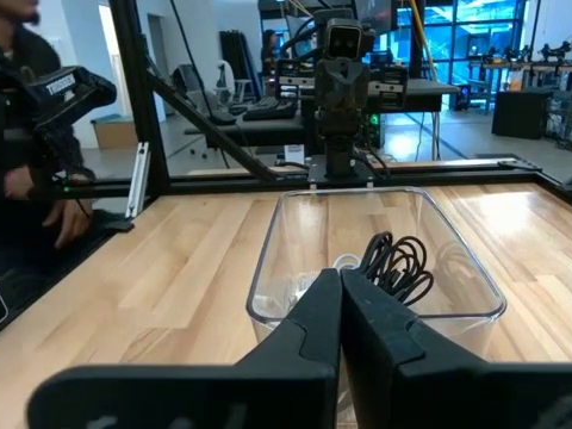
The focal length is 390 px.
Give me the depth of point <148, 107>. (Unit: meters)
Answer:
About 0.713 meters
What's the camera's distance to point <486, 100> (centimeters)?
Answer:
About 489.4 centimeters
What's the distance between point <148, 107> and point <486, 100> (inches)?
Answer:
About 206.2 inches
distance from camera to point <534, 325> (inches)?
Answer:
About 13.5 inches
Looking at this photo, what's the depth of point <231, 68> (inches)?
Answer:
About 168.5 inches
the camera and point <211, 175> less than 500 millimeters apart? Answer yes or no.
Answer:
No
